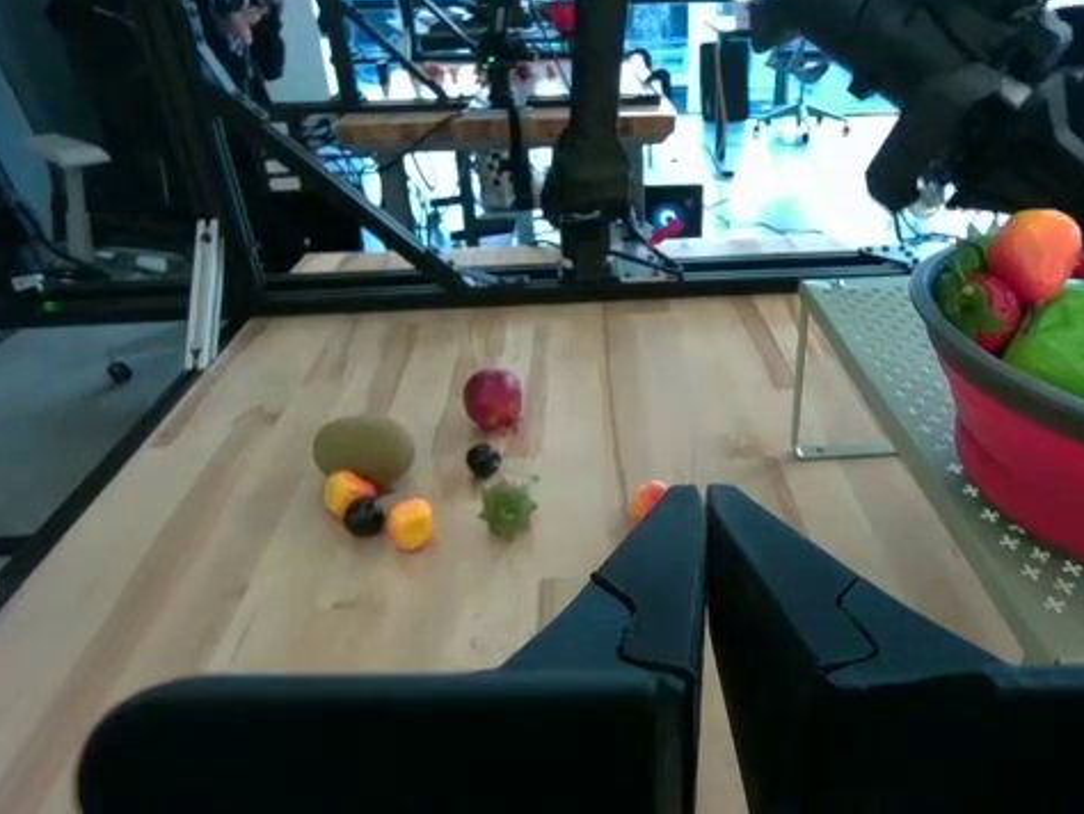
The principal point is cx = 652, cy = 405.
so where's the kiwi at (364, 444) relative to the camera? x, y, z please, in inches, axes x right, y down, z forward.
-7.7, 1.2, 20.1
